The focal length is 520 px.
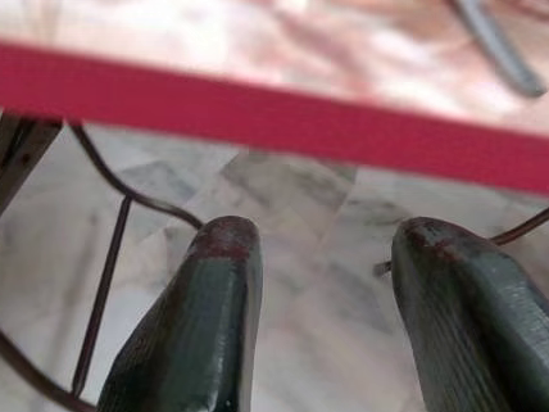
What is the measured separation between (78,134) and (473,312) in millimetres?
909

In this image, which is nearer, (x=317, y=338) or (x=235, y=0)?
(x=235, y=0)

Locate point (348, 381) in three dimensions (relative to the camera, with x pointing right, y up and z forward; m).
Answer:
(0.136, -0.327, 0.951)

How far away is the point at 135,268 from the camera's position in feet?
3.394

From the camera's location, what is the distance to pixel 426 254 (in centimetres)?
8.6

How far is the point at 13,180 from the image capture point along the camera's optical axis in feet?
1.519

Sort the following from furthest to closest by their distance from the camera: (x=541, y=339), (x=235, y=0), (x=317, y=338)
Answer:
(x=317, y=338) > (x=235, y=0) > (x=541, y=339)

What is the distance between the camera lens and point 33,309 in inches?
35.03

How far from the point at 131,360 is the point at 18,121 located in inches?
17.38

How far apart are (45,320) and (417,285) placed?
0.922m

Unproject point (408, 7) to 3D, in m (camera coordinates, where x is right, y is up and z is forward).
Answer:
(0.049, 0.074, 0.192)

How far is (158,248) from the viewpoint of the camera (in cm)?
109.7

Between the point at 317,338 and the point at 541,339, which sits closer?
the point at 541,339

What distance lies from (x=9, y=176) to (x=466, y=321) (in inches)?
18.82

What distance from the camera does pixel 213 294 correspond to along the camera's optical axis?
0.065 meters

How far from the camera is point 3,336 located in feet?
1.896

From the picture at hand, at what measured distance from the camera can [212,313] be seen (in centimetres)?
6.3

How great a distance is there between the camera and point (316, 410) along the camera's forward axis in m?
0.888

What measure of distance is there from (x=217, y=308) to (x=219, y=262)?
10mm

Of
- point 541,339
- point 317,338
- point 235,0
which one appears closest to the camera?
point 541,339

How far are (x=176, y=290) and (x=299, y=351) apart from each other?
95.2 centimetres

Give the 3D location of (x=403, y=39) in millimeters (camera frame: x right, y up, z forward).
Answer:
(40, 53, 164)
